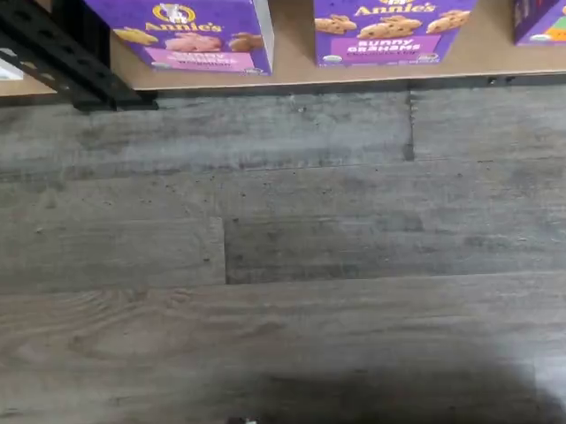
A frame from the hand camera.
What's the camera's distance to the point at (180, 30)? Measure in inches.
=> 18.7 inches
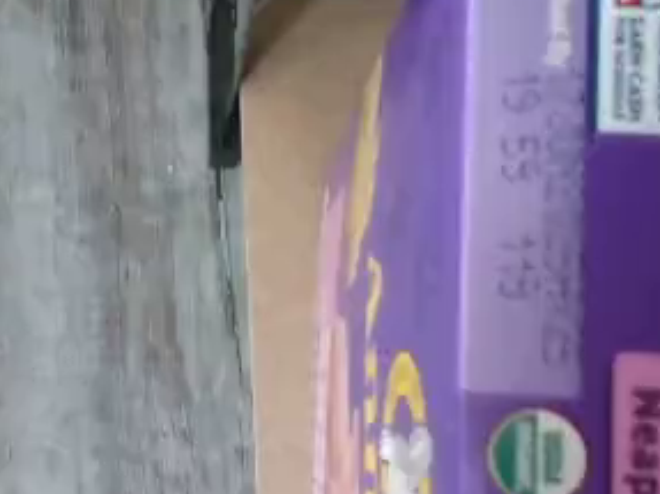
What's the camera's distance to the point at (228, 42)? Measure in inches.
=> 15.2 inches
